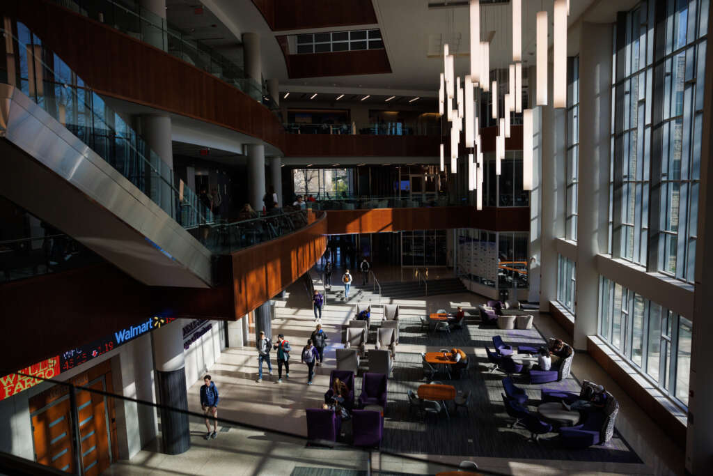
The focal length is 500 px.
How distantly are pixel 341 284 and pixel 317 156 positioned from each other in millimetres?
7411

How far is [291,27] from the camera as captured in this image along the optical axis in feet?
59.2

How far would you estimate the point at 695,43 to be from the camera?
11.0 m

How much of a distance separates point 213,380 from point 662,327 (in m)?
12.6

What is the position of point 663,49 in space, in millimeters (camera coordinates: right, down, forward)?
(7581, -4654, 12328)

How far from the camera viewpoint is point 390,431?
1156 centimetres

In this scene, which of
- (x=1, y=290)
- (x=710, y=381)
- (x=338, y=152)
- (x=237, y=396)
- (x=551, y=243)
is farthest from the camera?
(x=338, y=152)

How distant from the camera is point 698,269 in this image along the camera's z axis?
31.6 feet

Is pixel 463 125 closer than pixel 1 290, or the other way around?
pixel 1 290

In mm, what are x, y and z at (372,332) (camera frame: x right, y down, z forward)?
(594, 3561, 18938)

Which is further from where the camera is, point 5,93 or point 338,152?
point 338,152

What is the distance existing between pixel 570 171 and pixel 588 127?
4.62 metres

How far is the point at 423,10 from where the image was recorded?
16.5m

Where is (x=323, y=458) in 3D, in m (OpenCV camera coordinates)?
(-0.23, 1.52, 3.44)

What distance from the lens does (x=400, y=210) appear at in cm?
2809

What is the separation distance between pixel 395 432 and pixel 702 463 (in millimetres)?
6046

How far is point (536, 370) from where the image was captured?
14.4 meters

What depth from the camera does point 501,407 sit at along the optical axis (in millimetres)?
12742

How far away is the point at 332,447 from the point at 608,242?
16152 millimetres

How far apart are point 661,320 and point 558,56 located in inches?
408

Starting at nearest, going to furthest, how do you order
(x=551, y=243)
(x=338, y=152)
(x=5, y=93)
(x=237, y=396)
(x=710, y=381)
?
(x=5, y=93) < (x=710, y=381) < (x=237, y=396) < (x=551, y=243) < (x=338, y=152)

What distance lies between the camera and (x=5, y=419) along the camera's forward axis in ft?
25.5

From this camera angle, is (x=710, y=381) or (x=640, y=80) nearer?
(x=710, y=381)
